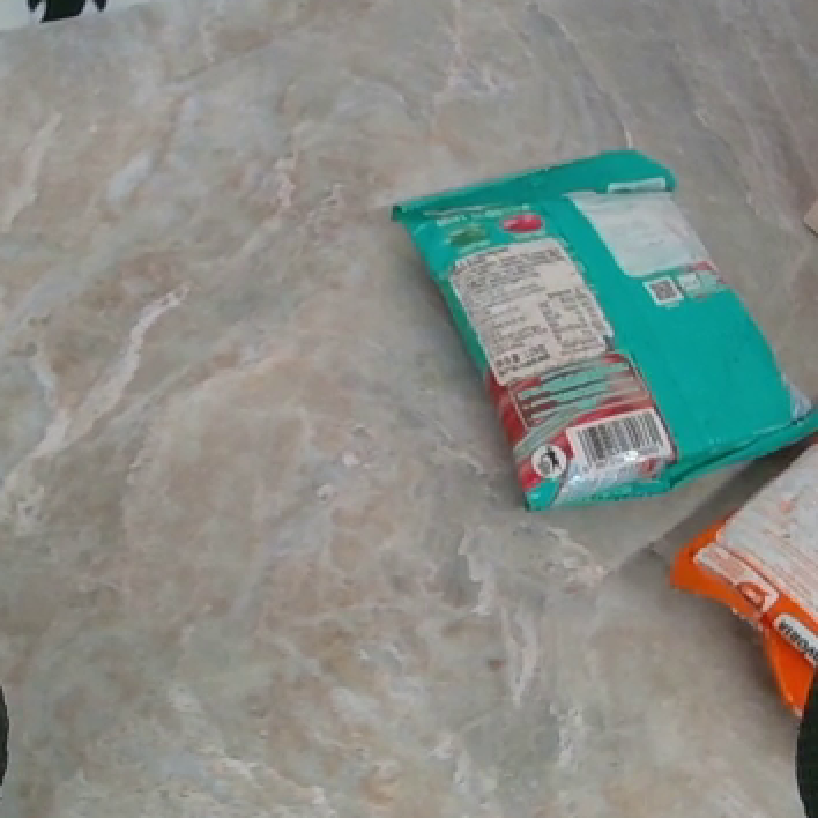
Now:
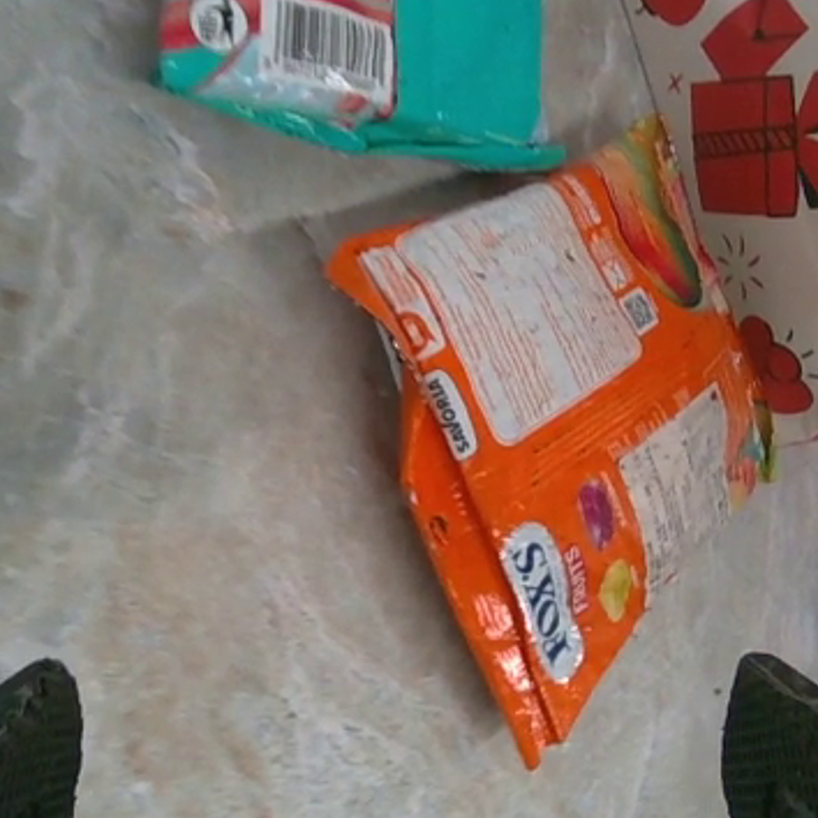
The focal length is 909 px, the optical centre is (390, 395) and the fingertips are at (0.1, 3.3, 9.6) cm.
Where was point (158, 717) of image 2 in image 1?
out of view
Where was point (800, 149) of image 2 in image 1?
out of view
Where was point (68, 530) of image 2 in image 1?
[571, 795]
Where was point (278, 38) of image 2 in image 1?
[586, 452]
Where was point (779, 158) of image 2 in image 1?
out of view
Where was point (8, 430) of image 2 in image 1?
[518, 743]
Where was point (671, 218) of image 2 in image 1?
out of view
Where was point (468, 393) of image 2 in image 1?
[812, 623]
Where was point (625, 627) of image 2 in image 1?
out of view
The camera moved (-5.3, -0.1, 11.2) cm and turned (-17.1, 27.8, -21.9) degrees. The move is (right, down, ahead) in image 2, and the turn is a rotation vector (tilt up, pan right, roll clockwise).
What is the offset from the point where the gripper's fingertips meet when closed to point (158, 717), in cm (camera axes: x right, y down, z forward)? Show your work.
Same point in image 1: out of view, so can't triangulate
Depth ≈ 17.6 cm
Right of the camera = (x − centre x) × depth / focal length = (158 − 390) × 17.6 / 909 = -4.5 cm
Down from the camera = (y − centre y) × depth / focal length = (717 − 395) × 17.6 / 909 = 6.2 cm
Offset = (right, down, depth) − fingertips = (-4.5, 6.2, 17.6) − (0.1, 3.3, 9.6) = (-4.6, 2.9, 8.0) cm
Between the fingers? no
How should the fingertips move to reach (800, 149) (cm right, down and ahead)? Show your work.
Same point in image 1: out of view, so can't triangulate
Depth ≈ 29.4 cm
Right of the camera = (x − centre x) × depth / focal length = (800 − 390) × 29.4 / 909 = 13.3 cm
Down from the camera = (y − centre y) × depth / focal length = (149 − 395) × 29.4 / 909 = -8.0 cm
Offset = (right, down, depth) − fingertips = (13.3, -8.0, 29.4) − (0.1, 3.3, 9.6) = (13.2, -11.3, 19.8) cm
Between the fingers? no
